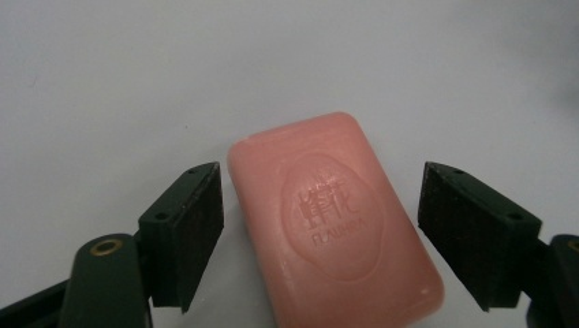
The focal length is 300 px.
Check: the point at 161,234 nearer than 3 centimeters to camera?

no

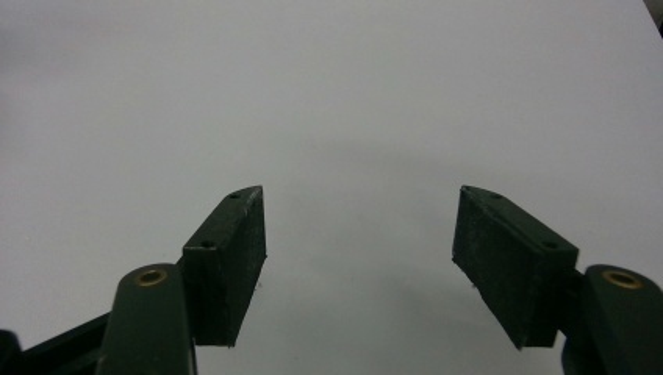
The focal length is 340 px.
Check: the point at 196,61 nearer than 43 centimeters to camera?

yes

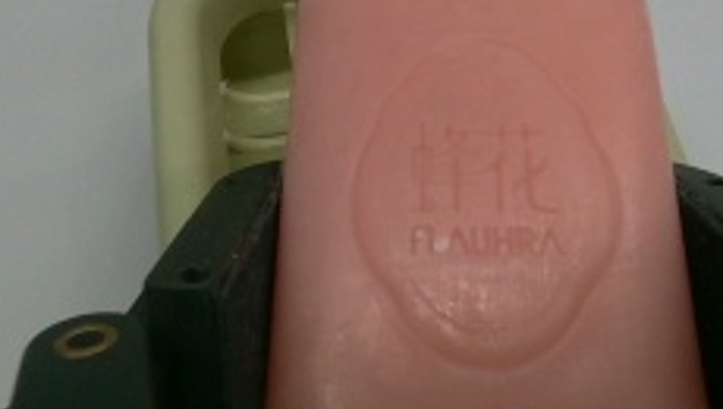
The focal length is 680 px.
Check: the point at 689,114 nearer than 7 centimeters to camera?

no

